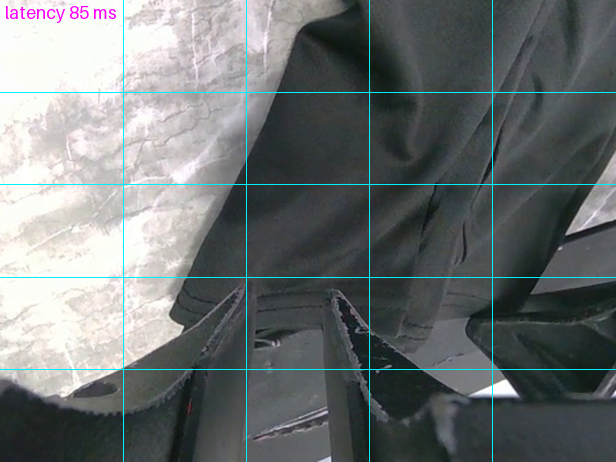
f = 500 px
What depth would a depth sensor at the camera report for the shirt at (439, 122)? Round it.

7 in.

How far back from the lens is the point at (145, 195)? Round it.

7 in.

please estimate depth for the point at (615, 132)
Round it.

10 in.

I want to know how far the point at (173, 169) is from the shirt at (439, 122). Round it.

4 in.

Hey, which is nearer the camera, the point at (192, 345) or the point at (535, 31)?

The point at (192, 345).

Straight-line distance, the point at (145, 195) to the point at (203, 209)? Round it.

1 in.

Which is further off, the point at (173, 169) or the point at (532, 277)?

The point at (532, 277).

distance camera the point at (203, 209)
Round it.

7 in.

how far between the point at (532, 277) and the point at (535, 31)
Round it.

6 in.

